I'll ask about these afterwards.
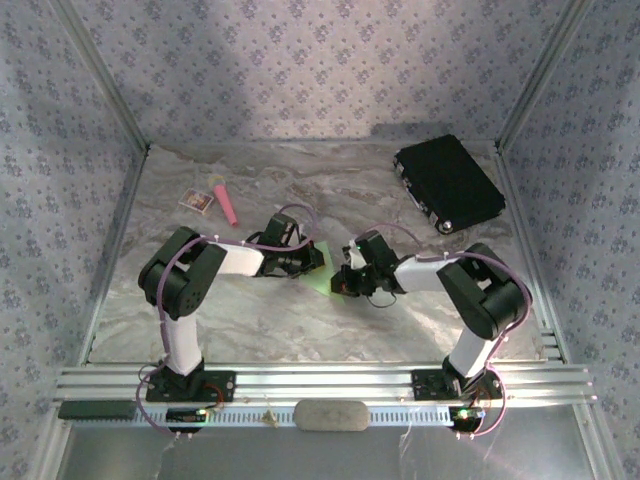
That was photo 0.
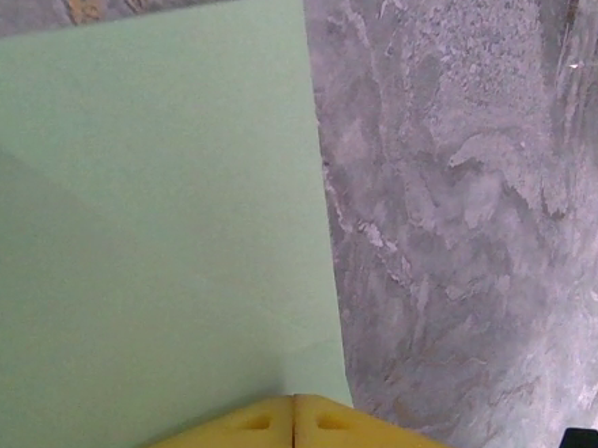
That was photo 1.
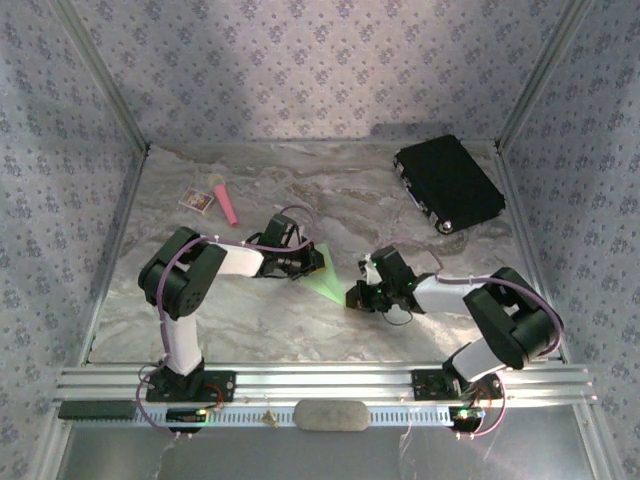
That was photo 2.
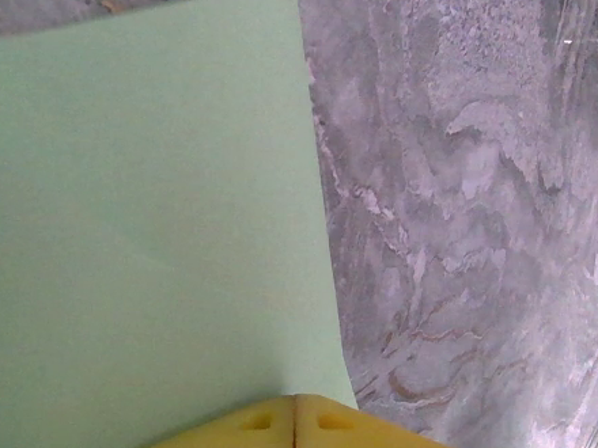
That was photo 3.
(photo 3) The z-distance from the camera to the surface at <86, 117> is 56 mm.
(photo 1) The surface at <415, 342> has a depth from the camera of 136 mm.
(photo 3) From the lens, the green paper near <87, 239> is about 59 mm away.
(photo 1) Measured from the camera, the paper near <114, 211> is 62 mm away.
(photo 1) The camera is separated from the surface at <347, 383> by 112 mm.
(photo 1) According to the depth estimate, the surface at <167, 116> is 65 mm from the camera.
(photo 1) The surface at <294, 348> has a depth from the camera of 93 mm.
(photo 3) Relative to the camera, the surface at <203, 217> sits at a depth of 71 mm.
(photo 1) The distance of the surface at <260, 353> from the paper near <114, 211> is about 37 mm.
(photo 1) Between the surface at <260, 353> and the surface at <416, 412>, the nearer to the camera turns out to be the surface at <260, 353>.
